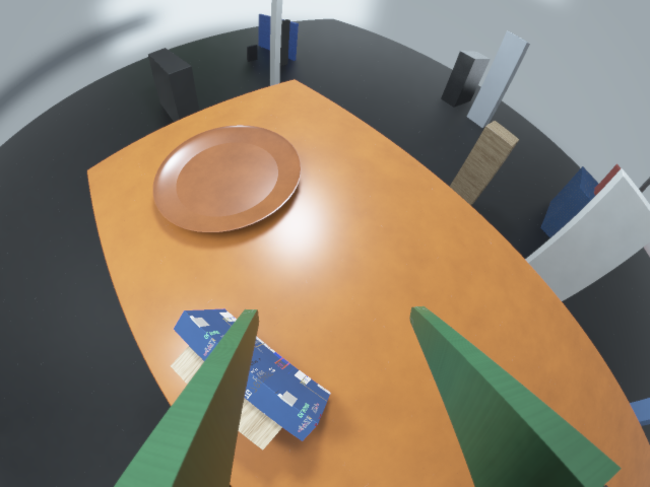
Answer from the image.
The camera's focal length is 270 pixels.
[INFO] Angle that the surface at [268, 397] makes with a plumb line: 65 deg
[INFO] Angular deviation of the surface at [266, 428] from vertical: 90 deg
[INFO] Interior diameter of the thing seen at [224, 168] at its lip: 0.256 metres
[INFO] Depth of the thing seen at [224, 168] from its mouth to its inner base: 0.015 metres
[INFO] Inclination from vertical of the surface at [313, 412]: 26 deg
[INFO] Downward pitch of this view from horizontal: 58 deg
